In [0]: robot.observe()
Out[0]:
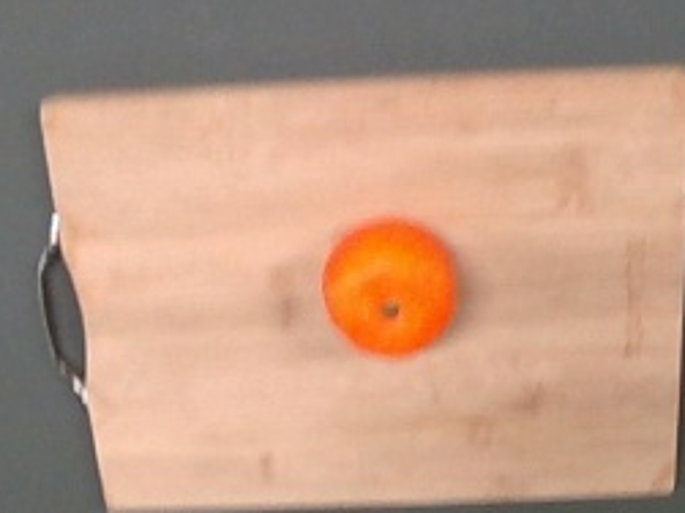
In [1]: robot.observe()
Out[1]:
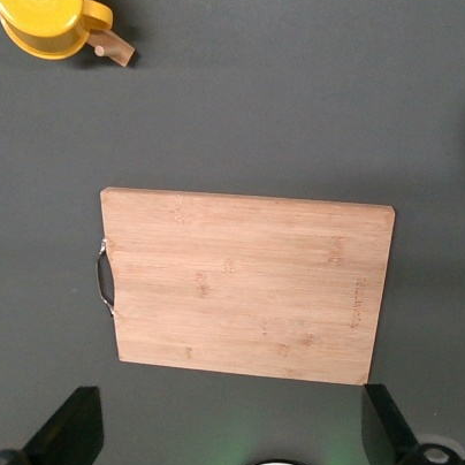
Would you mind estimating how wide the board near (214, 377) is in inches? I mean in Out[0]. around 12.8 inches
